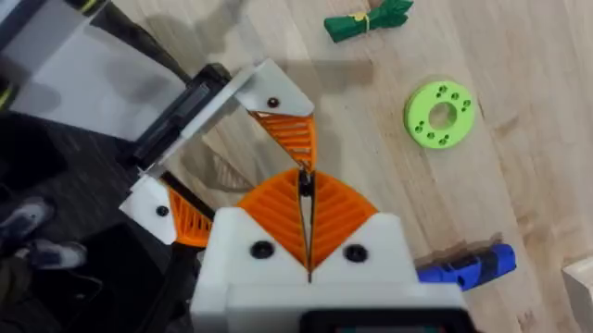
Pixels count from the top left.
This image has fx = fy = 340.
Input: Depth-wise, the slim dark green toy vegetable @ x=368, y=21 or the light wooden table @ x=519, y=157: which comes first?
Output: slim dark green toy vegetable
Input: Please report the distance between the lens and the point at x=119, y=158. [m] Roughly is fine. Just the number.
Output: 0.25
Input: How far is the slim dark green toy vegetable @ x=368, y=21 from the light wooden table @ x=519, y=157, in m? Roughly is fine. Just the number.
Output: 0.29
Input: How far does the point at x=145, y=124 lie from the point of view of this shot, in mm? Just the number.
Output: 236
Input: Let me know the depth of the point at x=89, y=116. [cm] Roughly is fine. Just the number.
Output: 20
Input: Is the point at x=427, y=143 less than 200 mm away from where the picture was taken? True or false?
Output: False.
